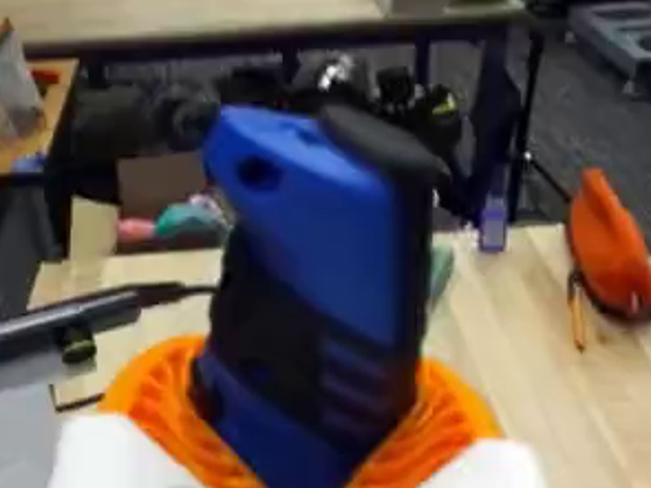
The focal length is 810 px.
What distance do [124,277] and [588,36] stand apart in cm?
346.7

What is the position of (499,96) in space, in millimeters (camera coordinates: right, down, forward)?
(505, -429, 2415)

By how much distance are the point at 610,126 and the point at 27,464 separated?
338.0cm

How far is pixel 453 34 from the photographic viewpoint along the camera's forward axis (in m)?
2.224

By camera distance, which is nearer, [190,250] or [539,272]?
[539,272]

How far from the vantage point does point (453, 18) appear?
2.189 m

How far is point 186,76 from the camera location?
3658mm

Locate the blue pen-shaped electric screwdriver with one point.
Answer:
(314,305)

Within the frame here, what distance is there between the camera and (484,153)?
2.501 metres

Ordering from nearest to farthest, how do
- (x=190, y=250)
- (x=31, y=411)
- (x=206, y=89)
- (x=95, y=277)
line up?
(x=31, y=411) → (x=95, y=277) → (x=190, y=250) → (x=206, y=89)

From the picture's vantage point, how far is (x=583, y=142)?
3.338m

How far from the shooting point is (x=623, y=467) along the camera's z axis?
731 millimetres

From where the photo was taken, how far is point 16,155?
4.906 feet

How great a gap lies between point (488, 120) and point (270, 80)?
2.572ft

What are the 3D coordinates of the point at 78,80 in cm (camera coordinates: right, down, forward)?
(-57.4, -37.8, 186.9)

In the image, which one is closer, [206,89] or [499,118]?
[499,118]

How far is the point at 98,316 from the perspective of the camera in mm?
437

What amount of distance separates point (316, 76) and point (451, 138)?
51.8cm
